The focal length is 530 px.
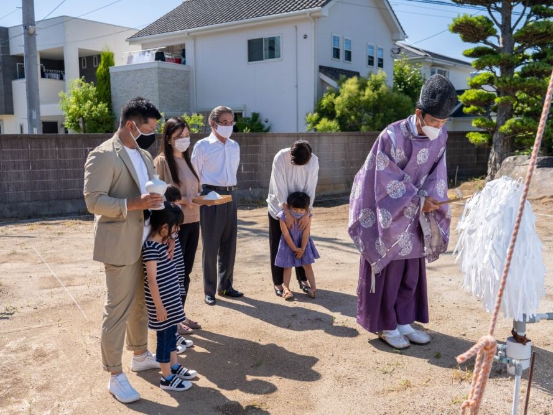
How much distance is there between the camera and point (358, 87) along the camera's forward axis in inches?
667

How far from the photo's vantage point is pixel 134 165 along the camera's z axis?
10.9ft

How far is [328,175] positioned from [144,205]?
34.2 feet

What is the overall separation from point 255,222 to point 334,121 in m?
7.57

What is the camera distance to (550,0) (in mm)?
12627

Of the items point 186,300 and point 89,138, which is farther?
point 89,138

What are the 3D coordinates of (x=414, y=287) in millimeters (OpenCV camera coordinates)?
(1105, 642, 4271)

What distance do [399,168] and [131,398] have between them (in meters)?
2.52

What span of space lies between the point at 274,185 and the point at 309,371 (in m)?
2.10

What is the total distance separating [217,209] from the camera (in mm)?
5088

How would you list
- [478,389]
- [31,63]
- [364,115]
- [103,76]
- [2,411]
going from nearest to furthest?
[478,389], [2,411], [31,63], [364,115], [103,76]

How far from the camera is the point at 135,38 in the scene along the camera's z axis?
71.5 ft

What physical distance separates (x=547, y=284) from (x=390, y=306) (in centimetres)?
254

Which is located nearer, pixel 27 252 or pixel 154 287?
pixel 154 287

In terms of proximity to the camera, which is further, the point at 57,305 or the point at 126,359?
the point at 57,305

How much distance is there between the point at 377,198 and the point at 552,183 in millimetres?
8471

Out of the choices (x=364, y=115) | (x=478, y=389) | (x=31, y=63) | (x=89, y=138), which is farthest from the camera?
(x=364, y=115)

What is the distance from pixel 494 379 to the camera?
362cm

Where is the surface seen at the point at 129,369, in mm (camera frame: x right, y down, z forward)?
(-1067, 1170, 3823)

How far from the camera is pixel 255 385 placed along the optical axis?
361 centimetres

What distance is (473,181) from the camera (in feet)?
46.7

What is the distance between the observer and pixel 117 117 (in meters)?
21.5

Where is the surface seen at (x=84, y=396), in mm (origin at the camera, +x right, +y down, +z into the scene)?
(-1238, 1218, 3410)
